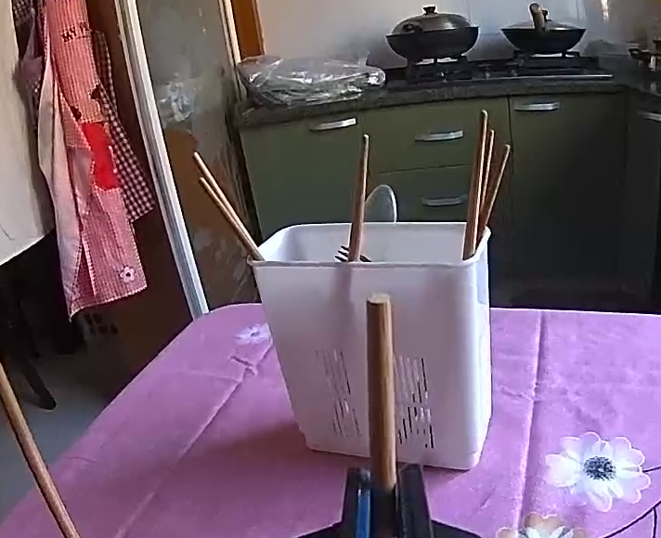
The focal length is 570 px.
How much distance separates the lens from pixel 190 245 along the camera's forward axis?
4.860 ft

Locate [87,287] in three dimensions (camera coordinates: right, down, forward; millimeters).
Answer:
(-601, 31, 1329)

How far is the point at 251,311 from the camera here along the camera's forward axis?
65.9 cm

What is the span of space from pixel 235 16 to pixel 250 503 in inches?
78.34

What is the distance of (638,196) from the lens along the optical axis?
1642mm

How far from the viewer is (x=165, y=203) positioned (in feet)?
4.41

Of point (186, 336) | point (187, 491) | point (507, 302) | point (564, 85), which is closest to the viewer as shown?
point (187, 491)

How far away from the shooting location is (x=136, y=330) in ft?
5.10

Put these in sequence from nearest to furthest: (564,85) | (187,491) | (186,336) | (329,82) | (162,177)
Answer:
1. (187,491)
2. (186,336)
3. (162,177)
4. (564,85)
5. (329,82)

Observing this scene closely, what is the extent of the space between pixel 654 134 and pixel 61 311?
2264 mm

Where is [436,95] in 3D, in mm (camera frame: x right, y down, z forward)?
(325, -556, 1734)

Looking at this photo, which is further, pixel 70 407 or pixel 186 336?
pixel 70 407

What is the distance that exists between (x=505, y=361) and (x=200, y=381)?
0.941ft

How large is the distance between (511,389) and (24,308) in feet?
7.54

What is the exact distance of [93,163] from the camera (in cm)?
125.6

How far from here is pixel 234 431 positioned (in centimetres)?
45.5

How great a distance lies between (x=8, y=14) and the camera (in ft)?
3.84

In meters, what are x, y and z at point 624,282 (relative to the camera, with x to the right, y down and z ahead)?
(1.043, 0.025, 1.854)

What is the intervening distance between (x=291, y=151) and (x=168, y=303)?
0.68 metres

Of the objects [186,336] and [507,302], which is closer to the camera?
[186,336]

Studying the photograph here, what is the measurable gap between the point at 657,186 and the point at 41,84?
1.68m

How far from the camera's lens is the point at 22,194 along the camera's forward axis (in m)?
1.24
